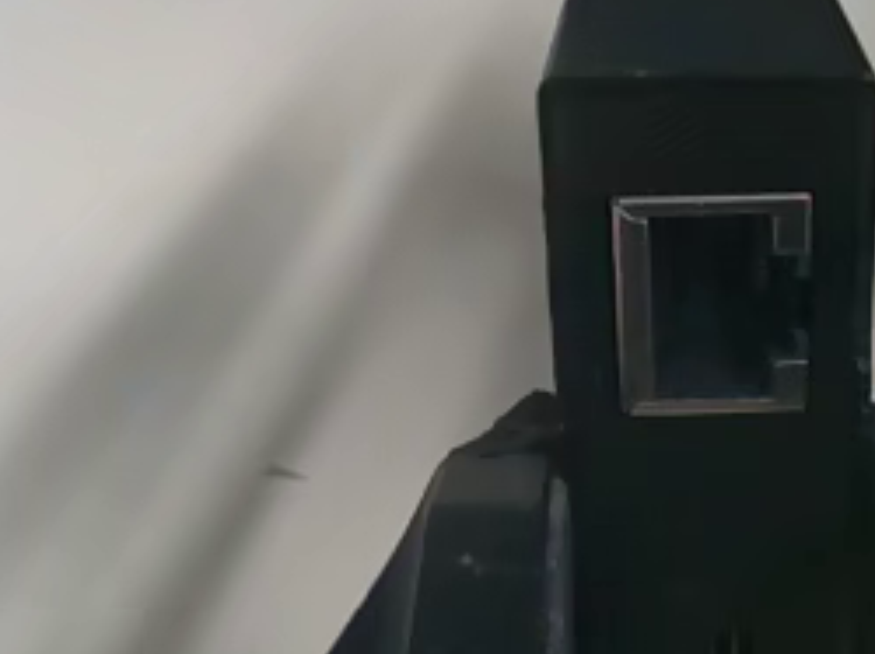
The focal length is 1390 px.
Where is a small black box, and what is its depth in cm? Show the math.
Location: (712, 92)
Endpoints: (558, 384), (869, 384)
Apparent size = 869 - 558 = 311 px
Actual size ≈ 2.0 cm
Distance = focal length · actual size / apparent size = 1390 · 2.0 / 311 = 8.9 cm
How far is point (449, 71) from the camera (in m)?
0.364
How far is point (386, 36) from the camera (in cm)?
36.3
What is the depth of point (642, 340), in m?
0.087
